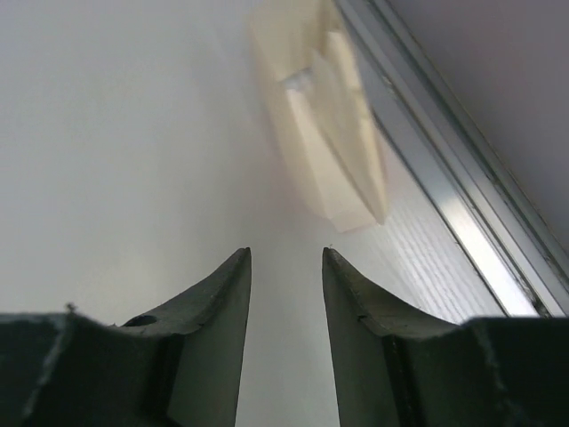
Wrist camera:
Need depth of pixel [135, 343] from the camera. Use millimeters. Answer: 42 mm.
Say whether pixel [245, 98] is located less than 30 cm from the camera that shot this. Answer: No.
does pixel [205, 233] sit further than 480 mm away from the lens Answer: No.
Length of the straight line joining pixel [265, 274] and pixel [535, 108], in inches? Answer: 10.0 in.
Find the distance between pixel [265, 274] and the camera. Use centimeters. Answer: 33.6 cm.
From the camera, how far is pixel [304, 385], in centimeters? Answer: 32.0 cm.
